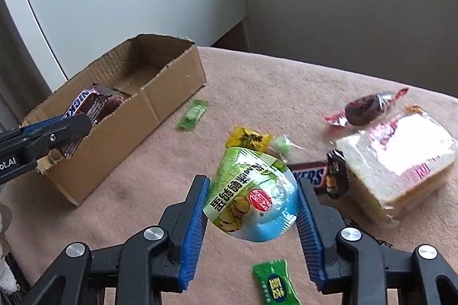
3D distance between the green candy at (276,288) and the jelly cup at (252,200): 11.2 cm.
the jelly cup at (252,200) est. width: 3.7 cm.
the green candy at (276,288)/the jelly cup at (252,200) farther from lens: The green candy.
